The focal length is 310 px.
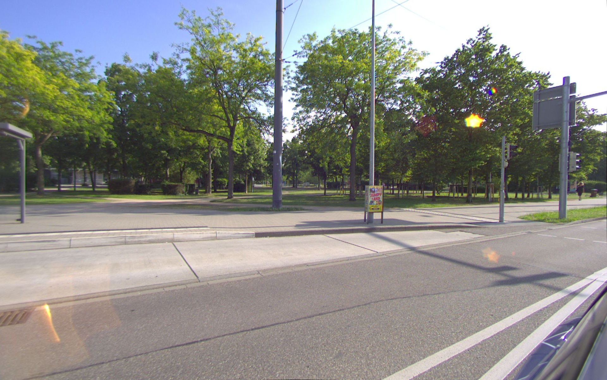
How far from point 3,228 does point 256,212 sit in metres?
8.31

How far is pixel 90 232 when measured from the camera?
7309mm

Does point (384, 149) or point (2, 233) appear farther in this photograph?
point (384, 149)

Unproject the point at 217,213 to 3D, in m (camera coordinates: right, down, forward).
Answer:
(-3.37, 1.08, 12.88)

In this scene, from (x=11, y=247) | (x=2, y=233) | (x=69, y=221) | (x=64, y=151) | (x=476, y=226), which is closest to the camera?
(x=11, y=247)

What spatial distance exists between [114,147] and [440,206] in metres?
35.7

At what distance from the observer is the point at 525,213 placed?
15.2 meters

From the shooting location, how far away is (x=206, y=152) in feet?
108

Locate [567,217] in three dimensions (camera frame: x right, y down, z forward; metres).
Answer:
(12.13, 1.34, 14.18)

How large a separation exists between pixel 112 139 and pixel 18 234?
3365cm

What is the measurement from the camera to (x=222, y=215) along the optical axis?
1226 cm

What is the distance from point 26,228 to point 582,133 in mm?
38154

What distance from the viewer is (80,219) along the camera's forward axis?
959 cm

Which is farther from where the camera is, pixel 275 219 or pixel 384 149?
pixel 384 149

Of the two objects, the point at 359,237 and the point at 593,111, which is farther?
the point at 593,111

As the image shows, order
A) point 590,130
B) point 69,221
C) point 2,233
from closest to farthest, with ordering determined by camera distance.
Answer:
point 2,233
point 69,221
point 590,130

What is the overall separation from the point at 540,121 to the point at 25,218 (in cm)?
2175

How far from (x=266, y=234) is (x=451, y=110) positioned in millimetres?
18835

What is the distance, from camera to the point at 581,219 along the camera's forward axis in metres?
13.8

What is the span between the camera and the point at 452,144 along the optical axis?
78.7 ft

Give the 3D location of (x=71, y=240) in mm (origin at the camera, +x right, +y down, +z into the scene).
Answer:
(-4763, 1084, 6567)

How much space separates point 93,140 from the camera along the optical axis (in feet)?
117

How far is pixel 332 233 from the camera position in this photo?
9.00 meters
